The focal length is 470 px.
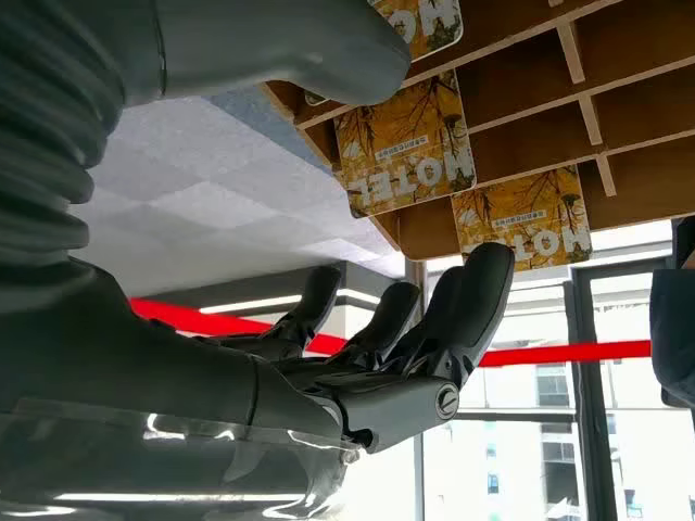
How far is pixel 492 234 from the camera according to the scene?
159 millimetres

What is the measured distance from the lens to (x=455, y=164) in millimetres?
139

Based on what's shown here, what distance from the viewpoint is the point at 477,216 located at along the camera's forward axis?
0.530ft

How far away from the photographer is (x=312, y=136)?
0.152 meters

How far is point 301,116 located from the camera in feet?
0.477

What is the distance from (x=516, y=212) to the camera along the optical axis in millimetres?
155

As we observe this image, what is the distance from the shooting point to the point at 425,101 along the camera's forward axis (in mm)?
142

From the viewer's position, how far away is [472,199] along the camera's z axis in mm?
162

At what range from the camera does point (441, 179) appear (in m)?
0.141
